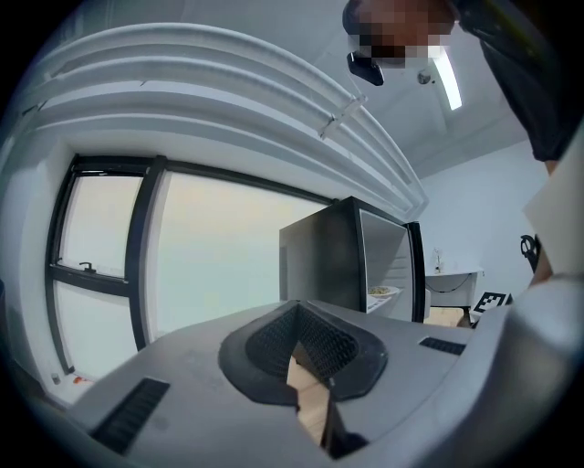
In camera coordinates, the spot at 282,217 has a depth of 46.3 inches.
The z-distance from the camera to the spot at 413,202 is 81.5 inches.
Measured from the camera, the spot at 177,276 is 27.3 inches away.
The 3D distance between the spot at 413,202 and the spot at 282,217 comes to 100.1 inches.
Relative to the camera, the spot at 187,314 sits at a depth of 26.4 inches.
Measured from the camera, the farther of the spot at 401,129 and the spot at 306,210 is the spot at 401,129.
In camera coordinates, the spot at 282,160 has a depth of 35.8 inches.
